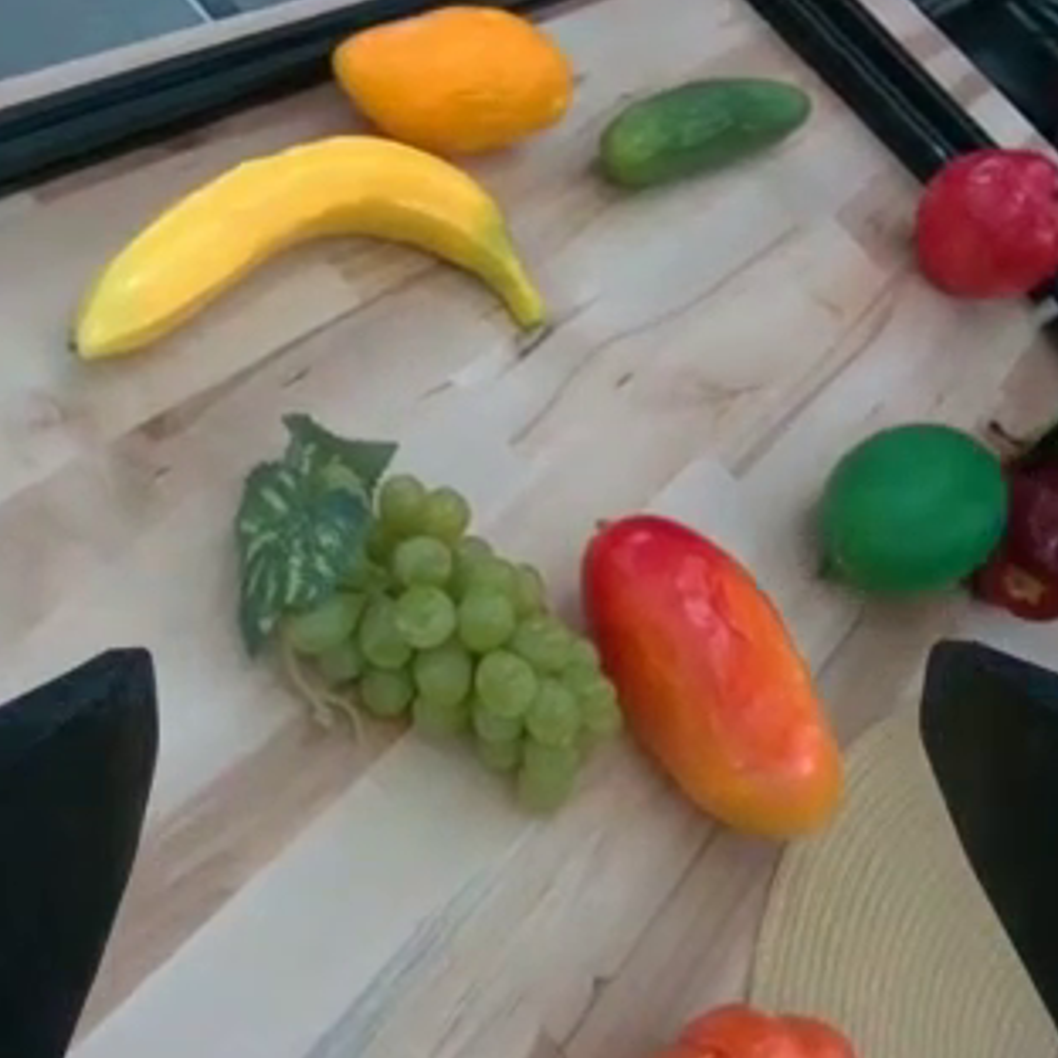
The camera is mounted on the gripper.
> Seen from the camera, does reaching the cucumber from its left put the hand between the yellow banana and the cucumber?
Yes.
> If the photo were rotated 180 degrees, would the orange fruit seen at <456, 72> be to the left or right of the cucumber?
Right.
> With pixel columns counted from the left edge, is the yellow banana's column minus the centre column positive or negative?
Negative.
